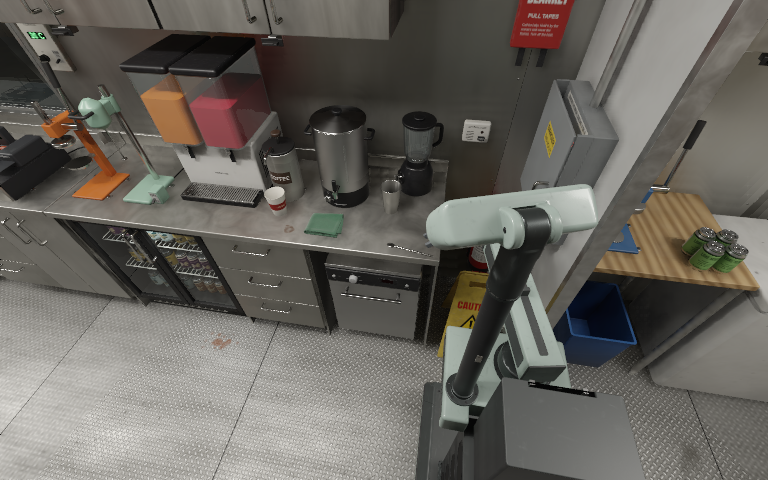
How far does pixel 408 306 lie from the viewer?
1805mm

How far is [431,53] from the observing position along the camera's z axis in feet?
4.720

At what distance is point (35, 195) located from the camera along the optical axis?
68.97 inches

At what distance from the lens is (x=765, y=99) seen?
4.438ft

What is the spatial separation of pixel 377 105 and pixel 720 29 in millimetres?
1205

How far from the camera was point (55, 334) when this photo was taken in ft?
7.298

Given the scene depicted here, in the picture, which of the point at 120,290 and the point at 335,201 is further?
the point at 120,290

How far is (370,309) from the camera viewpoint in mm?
1892

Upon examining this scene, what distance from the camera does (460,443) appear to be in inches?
40.64

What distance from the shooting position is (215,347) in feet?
7.051

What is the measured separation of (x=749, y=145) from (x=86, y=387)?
11.518 feet

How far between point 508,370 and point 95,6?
1774mm

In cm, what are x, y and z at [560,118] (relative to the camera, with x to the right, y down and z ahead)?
(58.6, -40.3, 116.4)

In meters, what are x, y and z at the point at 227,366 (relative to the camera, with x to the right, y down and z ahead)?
(-0.923, 0.746, 2.068)

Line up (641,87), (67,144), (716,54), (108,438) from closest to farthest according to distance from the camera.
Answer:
(716,54)
(641,87)
(67,144)
(108,438)

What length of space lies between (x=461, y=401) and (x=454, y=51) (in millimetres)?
1291

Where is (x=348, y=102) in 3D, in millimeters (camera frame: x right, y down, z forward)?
(-168, -650, 1658)

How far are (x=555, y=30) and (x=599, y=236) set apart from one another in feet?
2.549

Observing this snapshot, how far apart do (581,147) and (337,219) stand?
974 mm

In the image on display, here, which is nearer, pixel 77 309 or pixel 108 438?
pixel 108 438

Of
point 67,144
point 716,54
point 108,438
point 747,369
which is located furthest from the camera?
point 108,438

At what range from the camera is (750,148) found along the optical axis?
4.904 feet

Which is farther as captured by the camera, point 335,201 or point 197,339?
point 197,339
